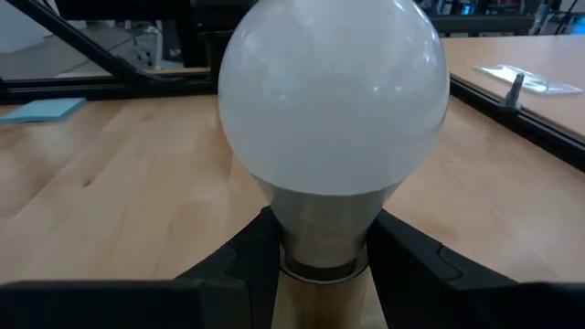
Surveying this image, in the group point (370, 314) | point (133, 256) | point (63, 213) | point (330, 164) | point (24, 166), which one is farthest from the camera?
point (24, 166)

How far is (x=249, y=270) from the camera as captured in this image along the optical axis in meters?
0.06

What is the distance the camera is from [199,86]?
0.48 m

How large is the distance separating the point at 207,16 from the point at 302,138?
436 mm

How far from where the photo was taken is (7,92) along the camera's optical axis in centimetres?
45.9

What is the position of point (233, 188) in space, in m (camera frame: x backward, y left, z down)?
(-0.273, 0.057, 0.021)

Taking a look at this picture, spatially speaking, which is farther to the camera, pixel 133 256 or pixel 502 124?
pixel 502 124

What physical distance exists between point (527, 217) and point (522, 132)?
0.565 feet

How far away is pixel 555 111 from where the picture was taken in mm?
431

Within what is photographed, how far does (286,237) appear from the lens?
0.09 metres

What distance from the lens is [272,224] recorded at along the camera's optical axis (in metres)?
0.09

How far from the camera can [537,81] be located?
0.55m

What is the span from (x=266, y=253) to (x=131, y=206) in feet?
0.72

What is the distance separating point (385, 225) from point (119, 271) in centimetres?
18.6

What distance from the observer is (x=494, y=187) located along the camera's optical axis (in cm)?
27.4

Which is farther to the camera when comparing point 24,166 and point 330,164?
point 24,166

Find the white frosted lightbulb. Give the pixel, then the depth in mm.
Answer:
[334, 100], 58 mm

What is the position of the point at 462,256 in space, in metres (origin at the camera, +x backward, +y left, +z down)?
(-0.069, -0.039, 0.021)
